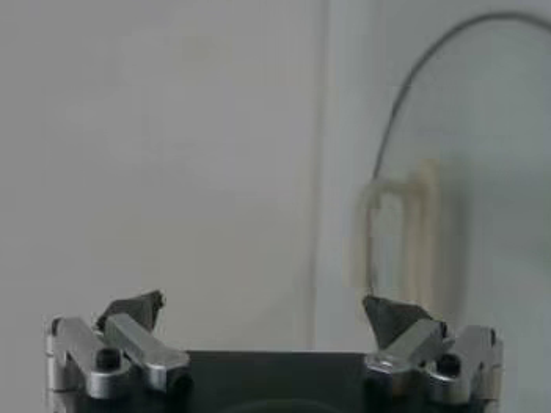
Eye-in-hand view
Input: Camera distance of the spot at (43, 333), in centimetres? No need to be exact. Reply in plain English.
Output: In this image, the depth of the spot at (43, 333) is roughly 62 centimetres.
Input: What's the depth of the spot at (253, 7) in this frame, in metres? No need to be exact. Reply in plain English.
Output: Looking through the camera, the spot at (253, 7) is about 0.62 metres away.
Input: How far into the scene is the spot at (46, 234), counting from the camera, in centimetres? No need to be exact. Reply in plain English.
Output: The spot at (46, 234) has a depth from the camera of 61 centimetres.
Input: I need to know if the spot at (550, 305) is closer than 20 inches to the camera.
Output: Yes
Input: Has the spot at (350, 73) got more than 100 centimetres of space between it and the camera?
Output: No
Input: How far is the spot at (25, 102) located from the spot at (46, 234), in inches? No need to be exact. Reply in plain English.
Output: The 3D distance between the spot at (25, 102) and the spot at (46, 234) comes to 6 inches.
